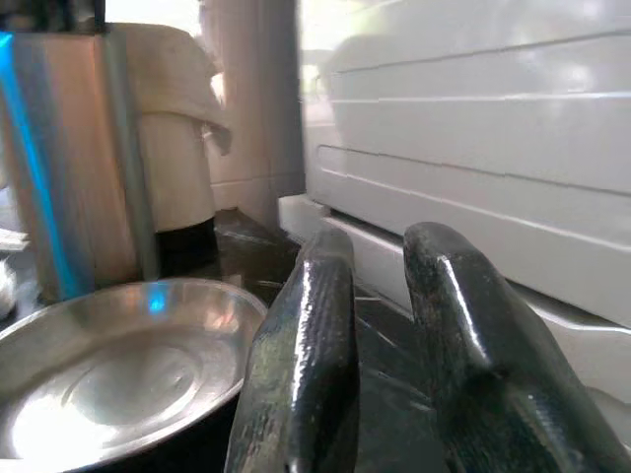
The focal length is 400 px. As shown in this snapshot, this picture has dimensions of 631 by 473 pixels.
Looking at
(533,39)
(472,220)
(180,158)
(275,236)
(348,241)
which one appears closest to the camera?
(348,241)

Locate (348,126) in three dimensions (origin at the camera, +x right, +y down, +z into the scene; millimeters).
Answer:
(37, -110, 414)

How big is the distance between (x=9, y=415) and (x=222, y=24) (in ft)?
1.775

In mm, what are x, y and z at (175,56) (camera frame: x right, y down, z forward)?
(-147, -185, 416)

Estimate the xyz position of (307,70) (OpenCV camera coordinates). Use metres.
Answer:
(-0.007, -0.189, 0.460)

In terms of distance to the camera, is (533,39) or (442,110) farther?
(442,110)

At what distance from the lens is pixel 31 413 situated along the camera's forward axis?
0.772 feet

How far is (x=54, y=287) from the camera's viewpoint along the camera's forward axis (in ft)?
1.136

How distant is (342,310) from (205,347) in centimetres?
25.2

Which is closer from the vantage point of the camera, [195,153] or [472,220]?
[472,220]

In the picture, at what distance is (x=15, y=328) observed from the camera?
10.86 inches

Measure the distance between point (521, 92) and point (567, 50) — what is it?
1.29 inches

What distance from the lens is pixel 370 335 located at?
325 millimetres

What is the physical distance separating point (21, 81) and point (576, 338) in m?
0.433

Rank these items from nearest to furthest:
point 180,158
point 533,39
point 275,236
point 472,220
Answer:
1. point 533,39
2. point 472,220
3. point 180,158
4. point 275,236

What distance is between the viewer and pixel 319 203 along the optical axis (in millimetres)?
497

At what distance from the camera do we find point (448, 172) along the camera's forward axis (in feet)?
1.017

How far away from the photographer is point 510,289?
67mm

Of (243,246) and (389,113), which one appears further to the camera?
(243,246)

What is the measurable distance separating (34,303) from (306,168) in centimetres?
32.1

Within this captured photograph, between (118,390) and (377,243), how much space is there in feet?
0.827

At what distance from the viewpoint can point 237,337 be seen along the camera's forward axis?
0.289m

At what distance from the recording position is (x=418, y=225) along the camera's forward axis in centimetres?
9.1
